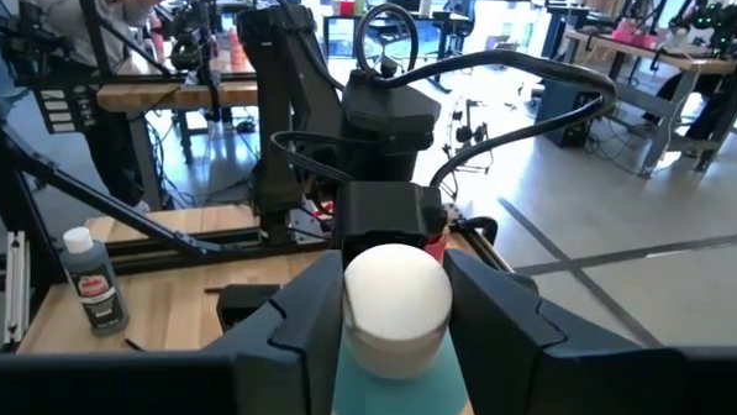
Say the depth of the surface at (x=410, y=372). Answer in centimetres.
9.8 centimetres

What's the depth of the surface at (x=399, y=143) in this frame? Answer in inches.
10.0 inches

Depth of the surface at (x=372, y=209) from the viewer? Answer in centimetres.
21.7 centimetres

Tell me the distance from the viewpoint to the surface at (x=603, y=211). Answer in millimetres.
2549 millimetres

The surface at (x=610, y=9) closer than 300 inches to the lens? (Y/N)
Y

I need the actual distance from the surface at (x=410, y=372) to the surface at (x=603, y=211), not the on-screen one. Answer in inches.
112.6 inches

